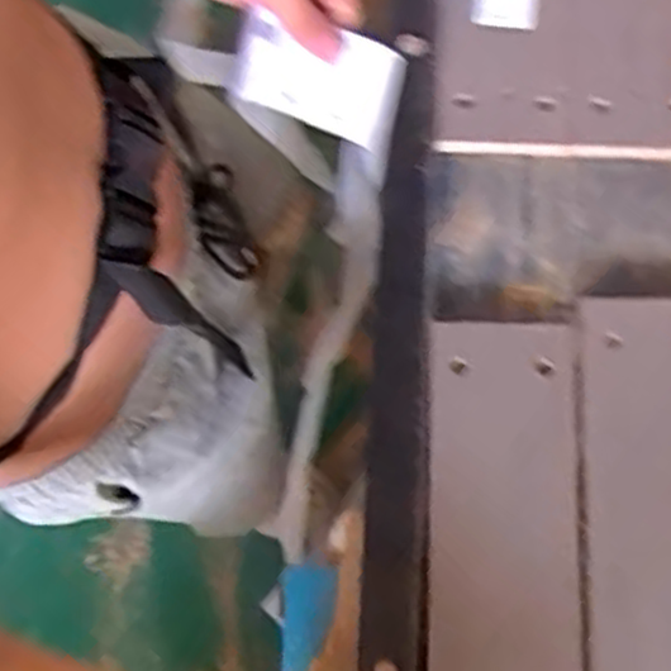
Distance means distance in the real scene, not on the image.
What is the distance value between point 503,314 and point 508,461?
10.7 cm

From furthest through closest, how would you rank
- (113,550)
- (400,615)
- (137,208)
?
(113,550) → (400,615) → (137,208)

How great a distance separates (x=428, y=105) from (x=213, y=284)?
0.204m

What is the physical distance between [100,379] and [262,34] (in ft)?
0.739

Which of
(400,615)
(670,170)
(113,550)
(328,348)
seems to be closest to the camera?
(400,615)

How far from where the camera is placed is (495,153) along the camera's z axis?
70.9cm

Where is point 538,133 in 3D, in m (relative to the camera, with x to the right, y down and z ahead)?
(0.152, -0.151, 0.691)

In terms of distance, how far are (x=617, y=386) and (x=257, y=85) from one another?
0.315 metres

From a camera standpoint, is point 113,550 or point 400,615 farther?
point 113,550

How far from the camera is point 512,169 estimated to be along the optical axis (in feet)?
2.319

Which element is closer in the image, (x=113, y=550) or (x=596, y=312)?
(x=596, y=312)

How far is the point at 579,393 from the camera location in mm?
644

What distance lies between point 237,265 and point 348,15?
0.188m

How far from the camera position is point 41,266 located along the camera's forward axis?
0.436 m

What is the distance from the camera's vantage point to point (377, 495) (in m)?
0.629

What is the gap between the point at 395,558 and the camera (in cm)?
62.2

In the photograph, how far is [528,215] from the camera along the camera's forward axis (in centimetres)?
69.8

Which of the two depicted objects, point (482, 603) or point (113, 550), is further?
point (113, 550)

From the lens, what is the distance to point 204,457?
69.0 cm

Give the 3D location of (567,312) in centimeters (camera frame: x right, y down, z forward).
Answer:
(16.7, -1.7, 66.2)

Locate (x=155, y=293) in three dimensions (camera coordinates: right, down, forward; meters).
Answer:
(-0.098, -0.023, 0.521)

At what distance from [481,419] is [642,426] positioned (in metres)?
0.112

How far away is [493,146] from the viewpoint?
693 mm
